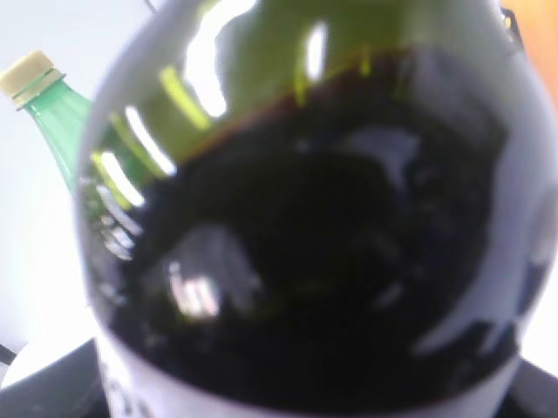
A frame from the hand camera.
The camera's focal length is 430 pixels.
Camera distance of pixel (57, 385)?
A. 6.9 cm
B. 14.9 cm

A

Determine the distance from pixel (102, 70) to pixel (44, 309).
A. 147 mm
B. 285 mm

B

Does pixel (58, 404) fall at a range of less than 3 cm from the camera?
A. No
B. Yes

A

